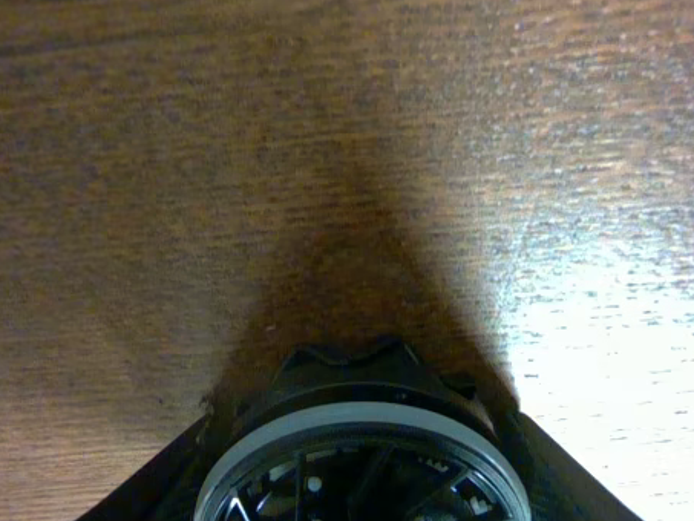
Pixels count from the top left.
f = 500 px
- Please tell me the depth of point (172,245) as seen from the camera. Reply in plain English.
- The camera is separated from point (172,245) by 84 mm.
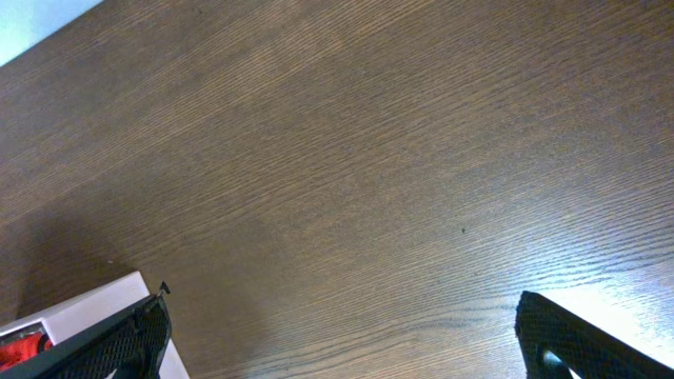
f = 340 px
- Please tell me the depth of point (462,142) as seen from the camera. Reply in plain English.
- The camera is separated from point (462,142) by 299 mm.
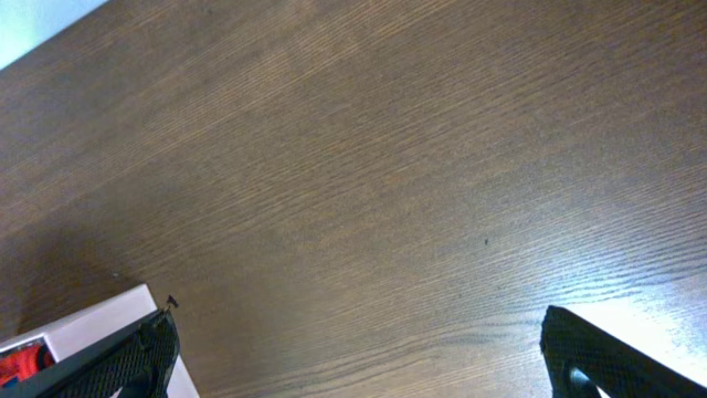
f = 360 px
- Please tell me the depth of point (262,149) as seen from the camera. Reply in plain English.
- The camera is separated from point (262,149) by 331 mm.
